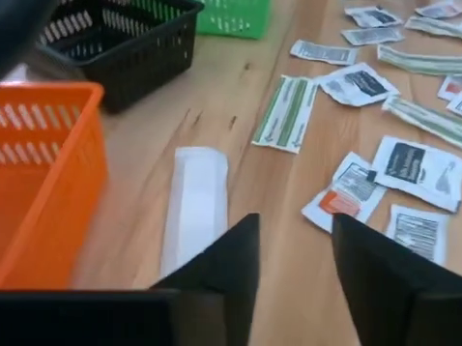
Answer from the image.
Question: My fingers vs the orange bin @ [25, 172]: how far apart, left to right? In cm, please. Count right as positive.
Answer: -17

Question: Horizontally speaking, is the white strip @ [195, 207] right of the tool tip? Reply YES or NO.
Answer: NO.

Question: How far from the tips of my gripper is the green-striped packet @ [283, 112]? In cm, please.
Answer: 15

